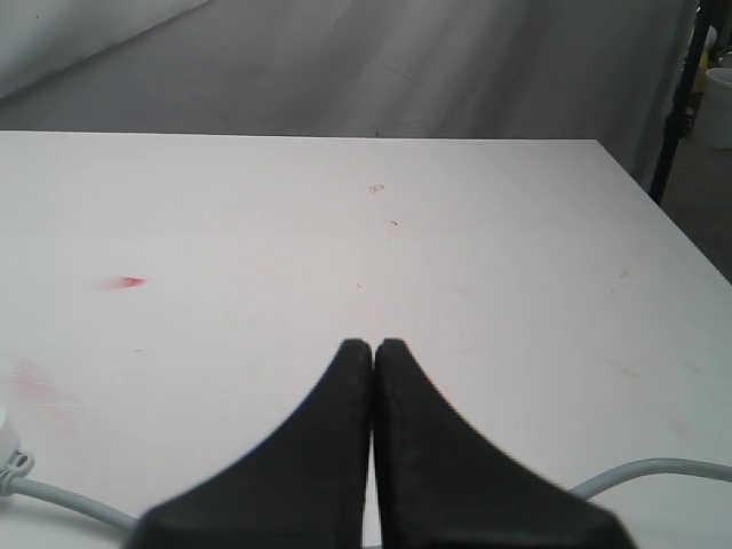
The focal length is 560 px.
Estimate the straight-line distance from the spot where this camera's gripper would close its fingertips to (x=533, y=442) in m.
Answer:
0.232

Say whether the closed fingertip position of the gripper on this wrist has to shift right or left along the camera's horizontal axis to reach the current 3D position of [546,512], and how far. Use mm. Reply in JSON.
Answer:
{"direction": "right", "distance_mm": 16}

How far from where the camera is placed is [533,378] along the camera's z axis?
36.1 centimetres

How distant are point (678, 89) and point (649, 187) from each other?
203mm

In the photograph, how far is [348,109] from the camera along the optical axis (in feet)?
3.142

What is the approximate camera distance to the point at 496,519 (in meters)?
0.054

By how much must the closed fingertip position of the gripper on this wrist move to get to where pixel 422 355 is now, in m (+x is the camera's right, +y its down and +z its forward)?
(0.037, 0.035, 0.253)

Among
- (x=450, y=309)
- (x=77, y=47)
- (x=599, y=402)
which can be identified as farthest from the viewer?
(x=77, y=47)

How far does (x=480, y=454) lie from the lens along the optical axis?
7.3 cm

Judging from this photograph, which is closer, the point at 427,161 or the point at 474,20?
the point at 427,161

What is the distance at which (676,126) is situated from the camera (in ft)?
3.050

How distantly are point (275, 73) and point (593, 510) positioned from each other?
0.931 metres

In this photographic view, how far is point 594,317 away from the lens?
16.23 inches

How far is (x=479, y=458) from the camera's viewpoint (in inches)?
2.83

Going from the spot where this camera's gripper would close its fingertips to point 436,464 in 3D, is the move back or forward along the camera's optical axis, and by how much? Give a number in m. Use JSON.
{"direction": "back", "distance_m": 0.051}

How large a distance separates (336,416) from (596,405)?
0.305m

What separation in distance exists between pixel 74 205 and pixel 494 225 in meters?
0.384

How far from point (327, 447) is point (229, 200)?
486 millimetres

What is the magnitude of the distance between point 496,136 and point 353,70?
27.7 centimetres

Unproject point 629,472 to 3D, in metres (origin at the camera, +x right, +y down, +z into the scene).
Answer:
(0.133, 0.112, 0.286)

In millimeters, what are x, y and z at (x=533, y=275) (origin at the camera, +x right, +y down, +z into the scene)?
(136, 20, 455)

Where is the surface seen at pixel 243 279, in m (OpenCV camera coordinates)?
(-0.094, 0.022, 0.434)

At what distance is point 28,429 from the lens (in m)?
0.311

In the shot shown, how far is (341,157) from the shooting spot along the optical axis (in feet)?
2.079

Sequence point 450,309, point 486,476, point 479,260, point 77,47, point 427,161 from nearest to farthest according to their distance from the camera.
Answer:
point 486,476
point 450,309
point 479,260
point 427,161
point 77,47

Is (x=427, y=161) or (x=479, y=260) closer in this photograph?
(x=479, y=260)

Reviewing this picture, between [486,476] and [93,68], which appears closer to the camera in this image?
[486,476]
